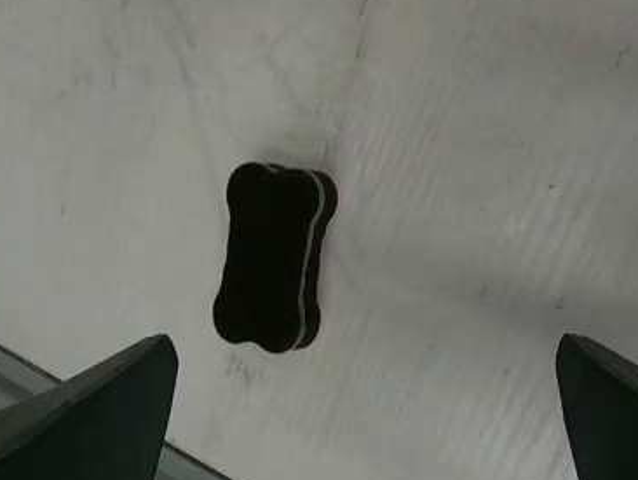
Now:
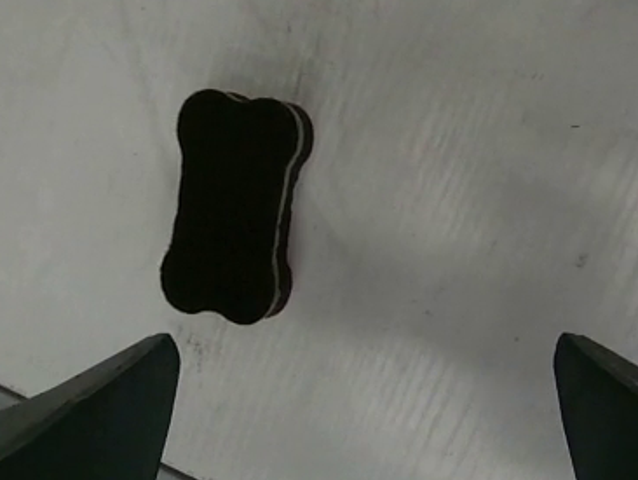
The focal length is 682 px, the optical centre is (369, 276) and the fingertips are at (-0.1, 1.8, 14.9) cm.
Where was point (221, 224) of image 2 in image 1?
[258, 270]
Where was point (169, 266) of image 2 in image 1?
[219, 304]
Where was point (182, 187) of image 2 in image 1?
[229, 241]
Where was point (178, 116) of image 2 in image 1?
[228, 183]
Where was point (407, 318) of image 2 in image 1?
[413, 352]
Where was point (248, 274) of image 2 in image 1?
[279, 312]
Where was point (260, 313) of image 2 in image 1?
[289, 344]
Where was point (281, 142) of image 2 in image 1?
[306, 203]
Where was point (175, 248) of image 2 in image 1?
[224, 290]
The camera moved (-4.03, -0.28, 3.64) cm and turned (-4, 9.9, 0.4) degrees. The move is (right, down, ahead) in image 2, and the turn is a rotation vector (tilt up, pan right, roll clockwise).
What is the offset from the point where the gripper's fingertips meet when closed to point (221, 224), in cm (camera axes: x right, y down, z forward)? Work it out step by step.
Same point in image 1: (258, 270)
Lens distortion: small
With the camera's turn undone = (258, 270) rotated by (4, -9.9, -0.4) degrees = (131, 222)
Disparity in x = 131 - 221 = -90 px
Pixels from centre = 131 - 369 = -238 px
Depth = (focal length * move right - pixels from centre * move ahead) / disparity = (682 * (-4.03) - (-238) * 3.64) / (-90) = (-2748.46 - (-866.32)) / (-90) = -1882.14 / (-90) = 20.9 cm
Right of the camera = (x - centre x) * depth / focal length = (221 - 369) * 20.9 / 682 = -4.5 cm
Down from the camera = (y - centre y) * depth / focal length = (224 - 276) * 20.9 / 682 = -1.6 cm
Offset = (right, down, depth) - fingertips = (-4.5, -1.6, 20.9) - (-0.1, 1.8, 14.9) = (-4.4, -3.4, 6.0) cm
If I closed now, would that point be between the fingertips? no
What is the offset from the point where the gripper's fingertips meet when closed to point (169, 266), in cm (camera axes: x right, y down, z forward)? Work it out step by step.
Same point in image 1: (219, 304)
Lens distortion: small
With the camera's turn undone = (219, 304) rotated by (4, -9.9, -0.4) degrees = (89, 258)
Disparity in x = 89 - 169 = -80 px
Pixels from centre = 89 - 369 = -280 px
Depth = (focal length * move right - pixels from centre * move ahead) / disparity = (682 * (-4.03) - (-280) * 3.64) / (-80) = (-2748.46 - (-1019.2)) / (-80) = -1729.26 / (-80) = 21.6 cm
Right of the camera = (x - centre x) * depth / focal length = (169 - 369) * 21.6 / 682 = -6.3 cm
Down from the camera = (y - centre y) * depth / focal length = (266 - 276) * 21.6 / 682 = -0.3 cm
Offset = (right, down, depth) - fingertips = (-6.3, -0.3, 21.6) - (-0.1, 1.8, 14.9) = (-6.2, -2.1, 6.7) cm
If I closed now, would that point be between the fingertips? no
